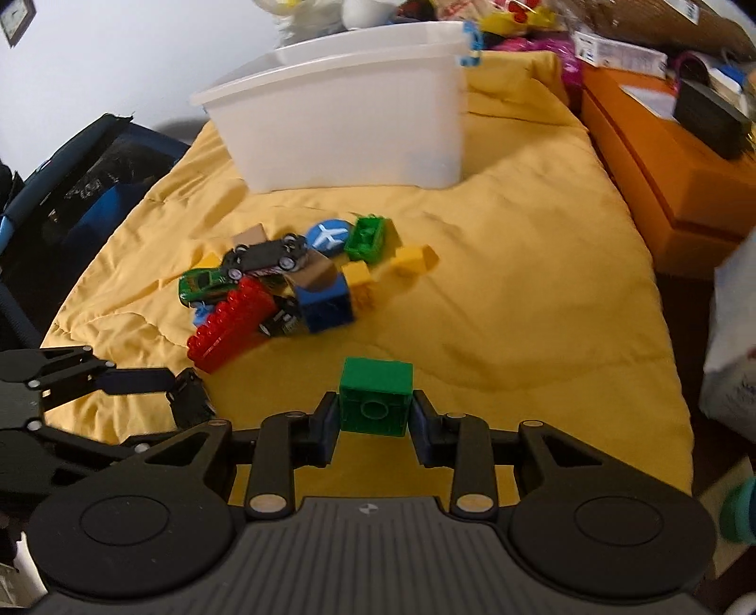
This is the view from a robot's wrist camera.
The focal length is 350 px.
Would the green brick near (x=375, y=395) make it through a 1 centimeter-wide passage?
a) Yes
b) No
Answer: b
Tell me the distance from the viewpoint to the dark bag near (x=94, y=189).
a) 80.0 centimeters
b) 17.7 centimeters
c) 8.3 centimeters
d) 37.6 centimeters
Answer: a
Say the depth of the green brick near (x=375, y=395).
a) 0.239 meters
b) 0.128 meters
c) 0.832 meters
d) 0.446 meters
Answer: b
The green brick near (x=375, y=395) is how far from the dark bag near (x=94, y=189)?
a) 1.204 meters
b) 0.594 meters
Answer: a
